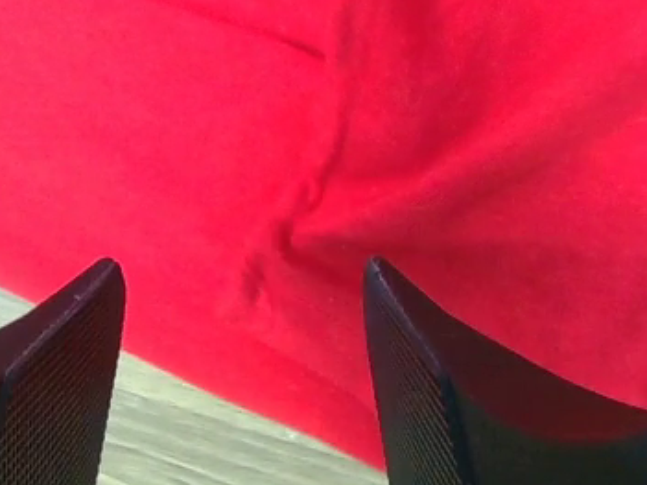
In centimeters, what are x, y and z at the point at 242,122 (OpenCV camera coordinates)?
(-2.2, -3.2, 19.3)

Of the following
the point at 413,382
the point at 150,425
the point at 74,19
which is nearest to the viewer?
the point at 413,382

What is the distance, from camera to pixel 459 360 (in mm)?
95

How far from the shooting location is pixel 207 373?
0.728 ft

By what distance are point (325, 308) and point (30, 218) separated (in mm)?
110

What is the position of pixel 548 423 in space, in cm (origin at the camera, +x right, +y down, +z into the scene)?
(2.1, 1.7, 7.1)

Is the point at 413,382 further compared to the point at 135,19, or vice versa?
the point at 135,19

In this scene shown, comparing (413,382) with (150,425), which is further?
(150,425)

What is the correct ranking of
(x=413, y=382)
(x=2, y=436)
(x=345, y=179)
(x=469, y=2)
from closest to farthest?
(x=2, y=436) → (x=413, y=382) → (x=469, y=2) → (x=345, y=179)

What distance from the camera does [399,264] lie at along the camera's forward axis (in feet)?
0.613

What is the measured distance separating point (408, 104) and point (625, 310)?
0.067 m

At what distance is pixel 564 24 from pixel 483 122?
27 mm

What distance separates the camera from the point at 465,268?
181 mm

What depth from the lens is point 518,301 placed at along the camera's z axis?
177 millimetres

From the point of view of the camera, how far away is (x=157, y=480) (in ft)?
0.828

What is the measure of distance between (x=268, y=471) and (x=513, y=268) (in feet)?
0.345

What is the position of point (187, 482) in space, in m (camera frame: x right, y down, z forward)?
(-0.046, 0.080, 0.247)

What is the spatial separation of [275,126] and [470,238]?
57 mm

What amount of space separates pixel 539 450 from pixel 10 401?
61 millimetres

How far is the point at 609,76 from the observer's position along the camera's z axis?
0.153m

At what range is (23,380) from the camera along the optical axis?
89mm

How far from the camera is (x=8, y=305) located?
261mm
